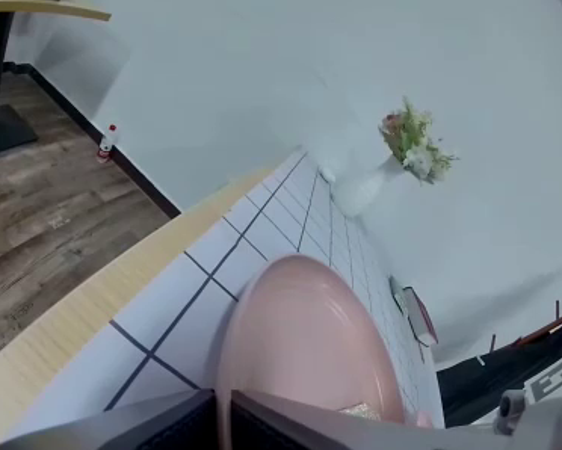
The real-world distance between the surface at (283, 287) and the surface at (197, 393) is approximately 4.0 inches.
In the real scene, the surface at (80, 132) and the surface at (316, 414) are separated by 63.2 inches, point to point.
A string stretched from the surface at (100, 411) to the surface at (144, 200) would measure 48.8 inches.
